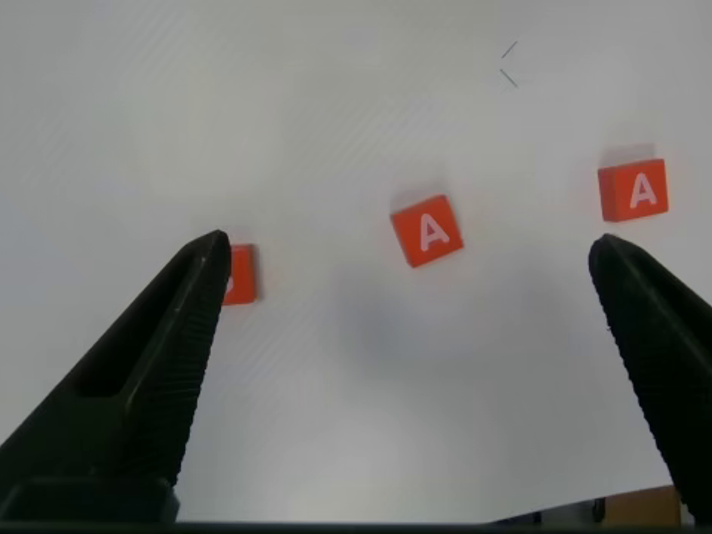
The width of the block at <426, 223> is 0.03 m.
